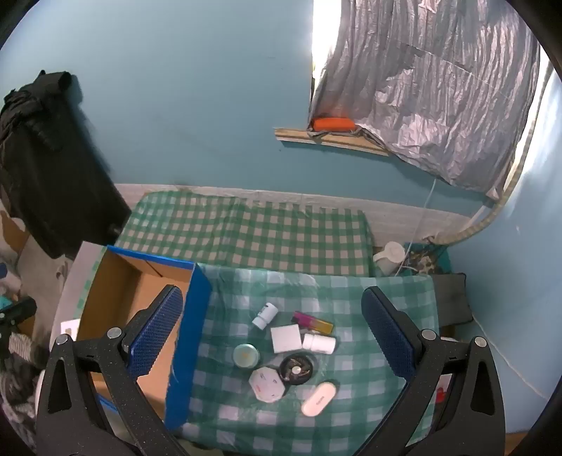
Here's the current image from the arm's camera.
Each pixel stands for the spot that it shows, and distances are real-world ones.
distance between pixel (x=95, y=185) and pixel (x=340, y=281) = 1.288 m.
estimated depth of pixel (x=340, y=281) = 0.435 m.
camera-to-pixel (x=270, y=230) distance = 0.921 m.
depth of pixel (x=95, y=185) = 0.910 m.
